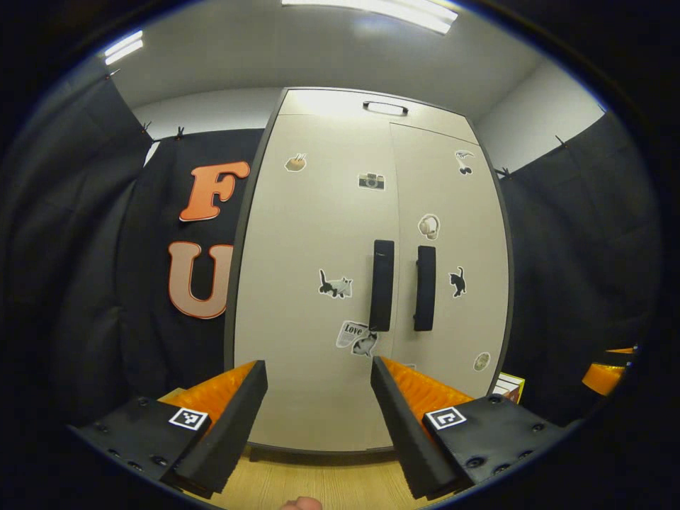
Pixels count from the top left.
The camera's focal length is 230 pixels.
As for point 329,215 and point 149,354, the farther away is point 149,354.
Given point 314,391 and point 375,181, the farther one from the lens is point 375,181.
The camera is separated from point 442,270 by 0.36 metres.
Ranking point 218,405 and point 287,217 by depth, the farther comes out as point 287,217.
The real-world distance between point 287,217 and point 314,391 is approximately 0.33 metres.
